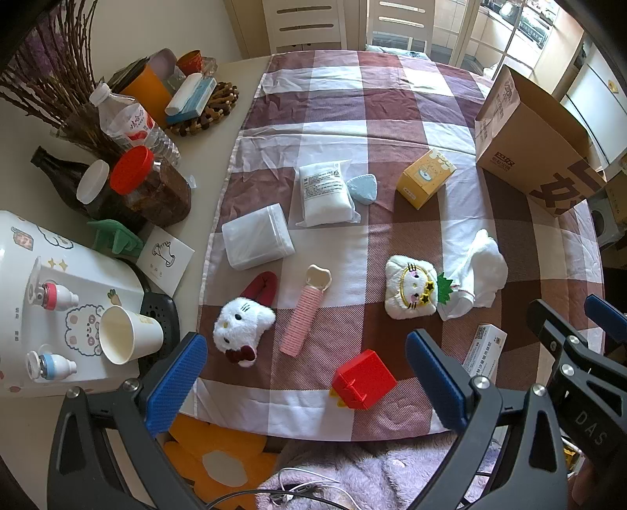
left or right: which way does the fluffy white cat slipper go to reach the glossy red cube at (x=365, y=379)?
=> right
Is the fluffy white cat slipper too broad to fit between fingers with a 4 inches opening? Answer yes or no.
=> no
Relative to where the fluffy white cat slipper is, is the checked cloth at (x=341, y=118) closer to the lens or farther from it?
=> farther
Look at the soft sealed white pouch: is the yellow carton at (x=425, y=177) to its left or its right in the photo?
=> right
If the robot picked up the pale blue wedge, would it need to carry it left or right to reach the fluffy white cat slipper?
=> left
To reach the soft sealed white pouch in this image, which way should the glossy red cube at (x=365, y=379) go vertically?
=> up
which way does the translucent lidded plastic tub at (x=257, y=237) need to move to get to the yellow carton at (x=425, y=177)? left or right?
=> right
